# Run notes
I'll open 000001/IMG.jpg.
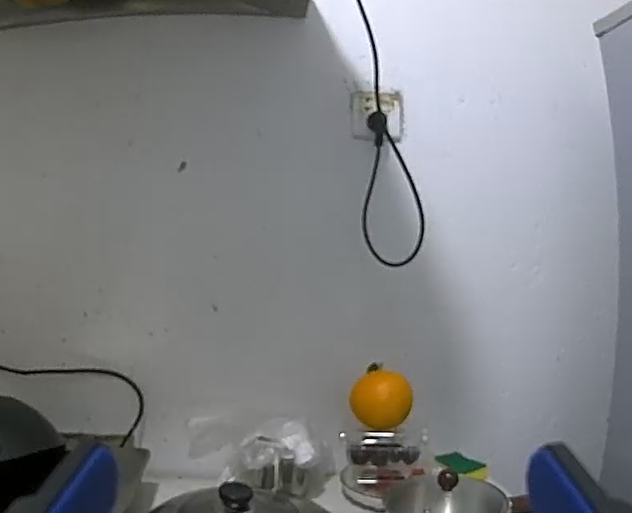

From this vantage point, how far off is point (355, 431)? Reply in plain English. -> Maybe 28.0 inches.
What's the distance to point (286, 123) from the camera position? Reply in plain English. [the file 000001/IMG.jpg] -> Point (286, 123) sits about 33.2 inches away.
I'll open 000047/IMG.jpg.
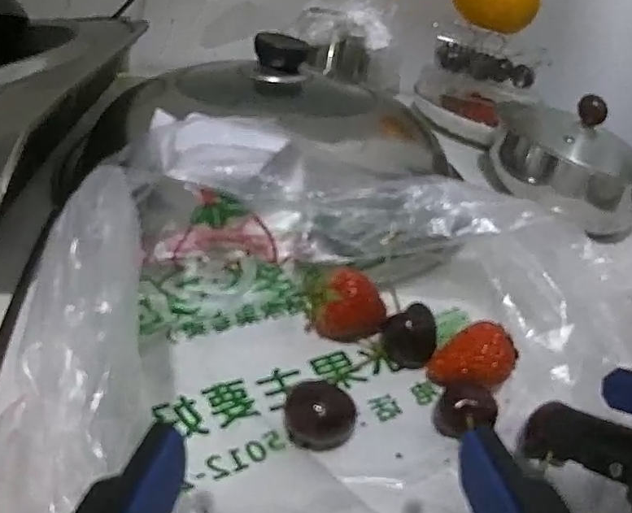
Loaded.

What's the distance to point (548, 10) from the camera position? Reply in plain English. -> Roughly 22.6 inches from the viewpoint.
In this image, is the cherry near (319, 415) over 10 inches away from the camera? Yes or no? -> no
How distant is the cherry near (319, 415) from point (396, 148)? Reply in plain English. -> 8.5 inches
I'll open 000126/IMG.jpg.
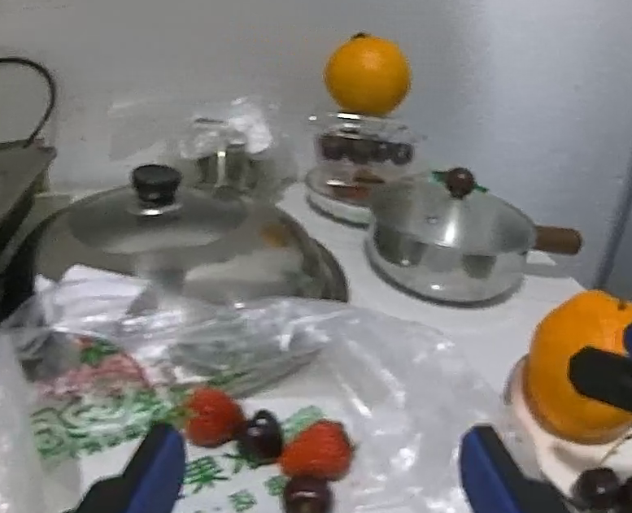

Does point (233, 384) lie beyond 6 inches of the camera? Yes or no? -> yes
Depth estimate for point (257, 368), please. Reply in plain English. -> 11.6 inches or so.
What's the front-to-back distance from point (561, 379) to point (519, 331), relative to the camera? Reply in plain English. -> Estimated 5.8 inches.
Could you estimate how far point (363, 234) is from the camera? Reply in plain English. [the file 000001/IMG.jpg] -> It's roughly 33.6 inches from the lens.
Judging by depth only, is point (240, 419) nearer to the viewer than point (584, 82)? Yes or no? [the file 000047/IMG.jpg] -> yes
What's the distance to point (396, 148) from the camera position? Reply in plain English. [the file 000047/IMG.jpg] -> Around 13.3 inches.
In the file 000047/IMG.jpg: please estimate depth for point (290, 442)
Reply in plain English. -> About 7.4 inches.
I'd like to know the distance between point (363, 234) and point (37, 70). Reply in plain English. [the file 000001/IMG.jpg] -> Just about 26.9 inches.
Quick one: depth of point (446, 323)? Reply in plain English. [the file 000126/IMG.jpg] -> About 16.2 inches from the camera.
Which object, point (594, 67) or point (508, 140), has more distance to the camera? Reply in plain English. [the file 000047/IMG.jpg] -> I'd go with point (594, 67).
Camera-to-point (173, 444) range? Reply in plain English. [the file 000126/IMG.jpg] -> Estimated at 4.2 inches.
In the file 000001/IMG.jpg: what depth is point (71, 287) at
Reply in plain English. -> That's 30.8 inches.
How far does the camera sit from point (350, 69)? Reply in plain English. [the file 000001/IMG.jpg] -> Around 34.0 inches.
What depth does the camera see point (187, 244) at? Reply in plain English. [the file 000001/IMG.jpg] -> Point (187, 244) sits about 32.0 inches away.
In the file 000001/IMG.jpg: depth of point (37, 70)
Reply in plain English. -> The depth is 30.9 inches.
